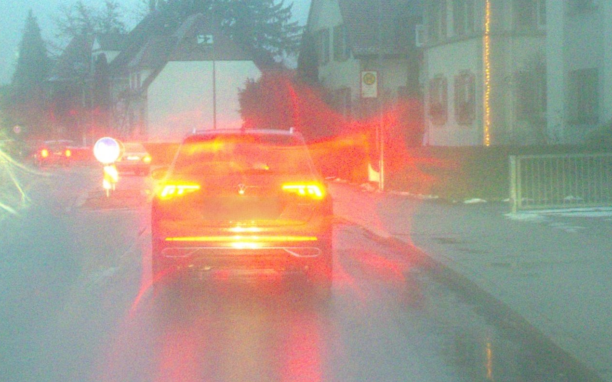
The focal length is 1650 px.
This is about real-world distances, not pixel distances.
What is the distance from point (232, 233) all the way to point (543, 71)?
122ft

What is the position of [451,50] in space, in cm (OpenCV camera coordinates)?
(518, -497, 5873)

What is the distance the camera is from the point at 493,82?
51.8 meters

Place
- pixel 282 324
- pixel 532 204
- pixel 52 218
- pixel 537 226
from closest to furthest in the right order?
1. pixel 282 324
2. pixel 537 226
3. pixel 532 204
4. pixel 52 218

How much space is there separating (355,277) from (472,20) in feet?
131

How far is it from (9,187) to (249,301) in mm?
24229

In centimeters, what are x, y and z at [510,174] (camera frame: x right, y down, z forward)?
(427, -34, 3453)

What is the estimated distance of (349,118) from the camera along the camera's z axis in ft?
225

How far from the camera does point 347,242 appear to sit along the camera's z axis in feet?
50.9

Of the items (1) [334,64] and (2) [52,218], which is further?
(1) [334,64]

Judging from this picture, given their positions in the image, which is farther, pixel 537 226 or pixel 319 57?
pixel 319 57

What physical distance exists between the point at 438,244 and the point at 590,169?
44.5 feet

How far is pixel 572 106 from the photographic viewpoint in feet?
145

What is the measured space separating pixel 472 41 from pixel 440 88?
5057mm

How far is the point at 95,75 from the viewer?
127 feet

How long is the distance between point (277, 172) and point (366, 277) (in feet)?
4.23

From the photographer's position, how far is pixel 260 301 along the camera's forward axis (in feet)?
50.6

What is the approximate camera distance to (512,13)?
169 ft

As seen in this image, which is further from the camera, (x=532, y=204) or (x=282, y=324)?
(x=532, y=204)

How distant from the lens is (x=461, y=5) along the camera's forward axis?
185ft

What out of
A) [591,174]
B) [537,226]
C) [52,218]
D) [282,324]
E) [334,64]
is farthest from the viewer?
[334,64]

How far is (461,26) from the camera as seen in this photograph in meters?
56.2

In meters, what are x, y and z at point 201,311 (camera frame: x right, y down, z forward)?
(-0.98, 1.12, 15.43)
